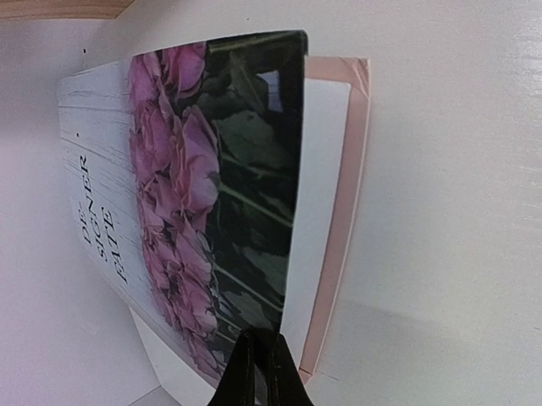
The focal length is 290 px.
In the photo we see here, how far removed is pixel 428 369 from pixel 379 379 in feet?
0.088

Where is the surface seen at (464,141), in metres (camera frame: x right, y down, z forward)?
(0.060, -0.017, 0.071)

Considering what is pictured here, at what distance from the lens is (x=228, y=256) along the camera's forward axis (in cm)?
8.5

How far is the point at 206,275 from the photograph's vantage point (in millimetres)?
96

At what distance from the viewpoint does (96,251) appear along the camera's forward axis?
197mm

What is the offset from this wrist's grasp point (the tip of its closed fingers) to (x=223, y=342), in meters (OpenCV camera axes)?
(-0.015, 0.003, 0.009)

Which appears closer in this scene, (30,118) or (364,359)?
(364,359)

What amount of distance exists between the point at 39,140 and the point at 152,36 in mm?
200

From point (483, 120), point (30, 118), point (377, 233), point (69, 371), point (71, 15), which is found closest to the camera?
point (483, 120)

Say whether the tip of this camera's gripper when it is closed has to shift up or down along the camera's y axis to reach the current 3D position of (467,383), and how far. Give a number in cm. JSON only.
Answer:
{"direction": "down", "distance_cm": 2.5}

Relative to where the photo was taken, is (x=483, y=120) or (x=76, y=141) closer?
(x=483, y=120)

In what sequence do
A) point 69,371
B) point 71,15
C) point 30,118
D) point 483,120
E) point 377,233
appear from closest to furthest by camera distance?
point 483,120, point 377,233, point 71,15, point 30,118, point 69,371

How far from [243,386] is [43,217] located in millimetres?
311

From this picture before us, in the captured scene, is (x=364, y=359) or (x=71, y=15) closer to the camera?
(x=364, y=359)

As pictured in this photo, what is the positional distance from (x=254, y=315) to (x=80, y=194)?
17.1cm

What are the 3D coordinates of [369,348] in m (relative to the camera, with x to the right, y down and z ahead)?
(0.048, 0.068, 0.112)

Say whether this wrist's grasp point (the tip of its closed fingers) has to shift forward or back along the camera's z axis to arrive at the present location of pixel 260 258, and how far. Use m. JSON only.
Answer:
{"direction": "back", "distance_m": 0.017}

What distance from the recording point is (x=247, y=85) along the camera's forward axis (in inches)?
2.51

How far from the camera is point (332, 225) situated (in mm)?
108

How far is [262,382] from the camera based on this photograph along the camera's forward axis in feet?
0.276

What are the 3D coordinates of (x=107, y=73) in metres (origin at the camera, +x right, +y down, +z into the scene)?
(-0.072, -0.057, 0.111)

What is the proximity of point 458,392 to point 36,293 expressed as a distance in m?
0.388

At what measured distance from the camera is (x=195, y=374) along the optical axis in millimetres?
255

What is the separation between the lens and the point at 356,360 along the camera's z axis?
0.118 metres

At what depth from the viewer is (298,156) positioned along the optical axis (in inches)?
2.41

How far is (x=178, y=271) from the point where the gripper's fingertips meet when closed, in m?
0.044

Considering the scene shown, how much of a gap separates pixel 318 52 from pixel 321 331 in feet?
0.398
